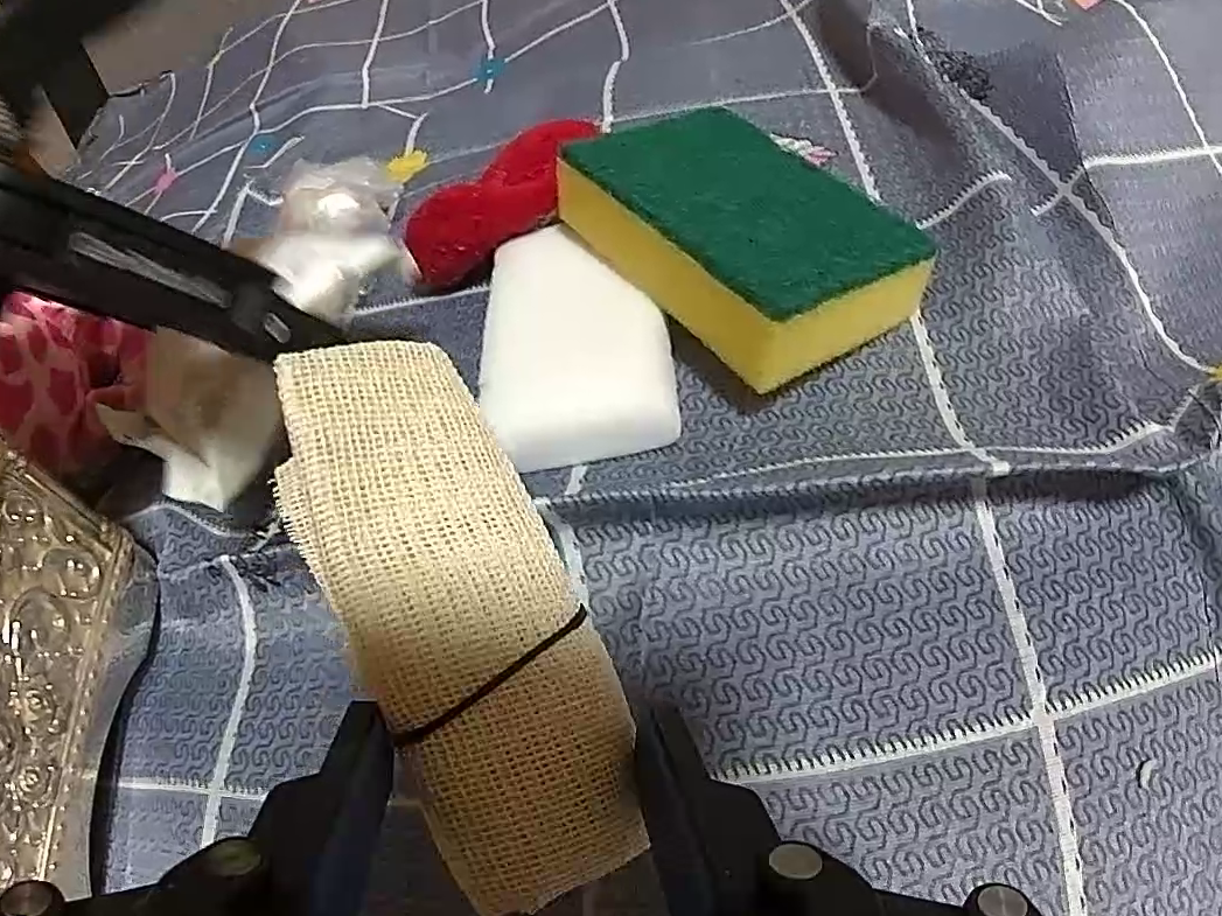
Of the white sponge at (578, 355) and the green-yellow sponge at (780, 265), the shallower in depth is the green-yellow sponge.
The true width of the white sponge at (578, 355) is 5.6cm.
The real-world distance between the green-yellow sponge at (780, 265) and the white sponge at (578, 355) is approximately 6.4cm.
